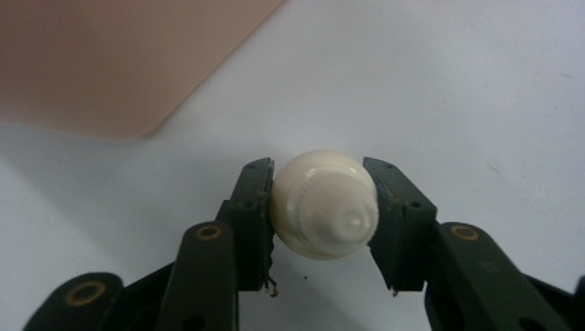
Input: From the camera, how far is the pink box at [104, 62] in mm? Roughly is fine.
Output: 133mm.
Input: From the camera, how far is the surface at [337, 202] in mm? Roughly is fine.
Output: 74mm.
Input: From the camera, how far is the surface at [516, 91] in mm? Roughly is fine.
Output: 135mm.
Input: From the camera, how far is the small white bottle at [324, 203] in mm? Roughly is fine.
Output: 75mm.
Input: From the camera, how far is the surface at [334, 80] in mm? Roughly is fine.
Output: 134mm.
